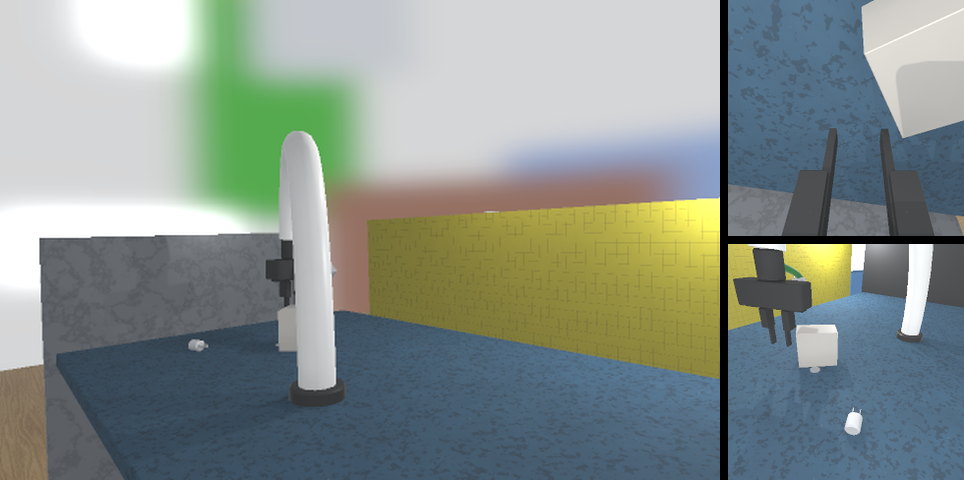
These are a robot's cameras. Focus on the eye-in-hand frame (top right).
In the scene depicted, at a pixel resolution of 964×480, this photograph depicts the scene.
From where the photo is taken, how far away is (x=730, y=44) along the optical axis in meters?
0.171

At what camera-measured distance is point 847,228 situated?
19.15 inches

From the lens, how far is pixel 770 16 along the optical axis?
0.502 ft

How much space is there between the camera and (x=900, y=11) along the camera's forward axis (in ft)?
0.303

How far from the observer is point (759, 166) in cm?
29.8
